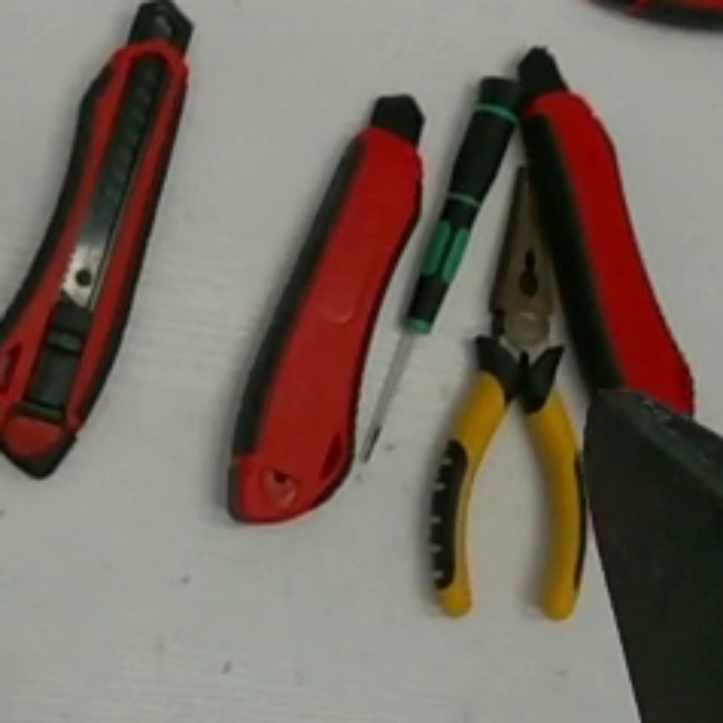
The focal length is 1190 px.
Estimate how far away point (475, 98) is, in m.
0.436
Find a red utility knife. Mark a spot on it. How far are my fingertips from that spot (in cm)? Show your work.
Where the fingertips would meet: at (224, 415), depth ~ 14.9 cm
Red utility knife: at (326, 314), depth ~ 38.8 cm
Forward = object depth - fingertip depth = 38.8 - 14.9 = 23.9 cm
Right of the fingertips ~ 2.4 cm
Down from the fingertips ~ -0.7 cm
Total distance = sqrt(forward**2 + right**2 + down**2) = sqrt(23.9**2 + 2.4**2 + (-0.7)**2) = 24.0 cm
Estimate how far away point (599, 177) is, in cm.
42.6
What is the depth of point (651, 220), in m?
0.453
